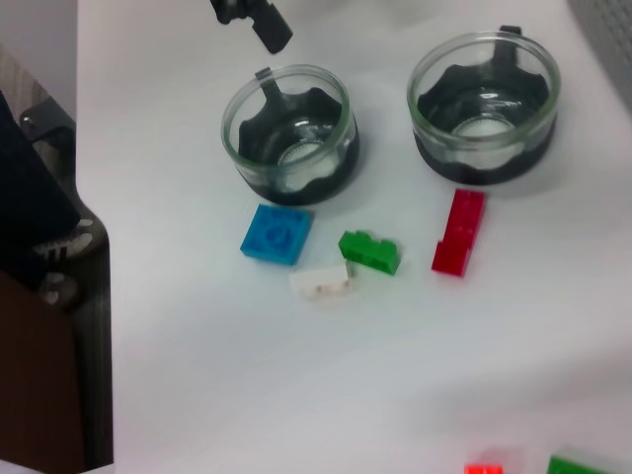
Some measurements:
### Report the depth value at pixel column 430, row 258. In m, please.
around 0.321 metres

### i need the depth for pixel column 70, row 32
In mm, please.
around 757 millimetres

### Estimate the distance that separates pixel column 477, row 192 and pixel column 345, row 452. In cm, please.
around 14.9 centimetres

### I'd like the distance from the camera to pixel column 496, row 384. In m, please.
around 0.280 metres

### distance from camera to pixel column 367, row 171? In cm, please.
around 35.9 centimetres

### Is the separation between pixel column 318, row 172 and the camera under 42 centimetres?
yes

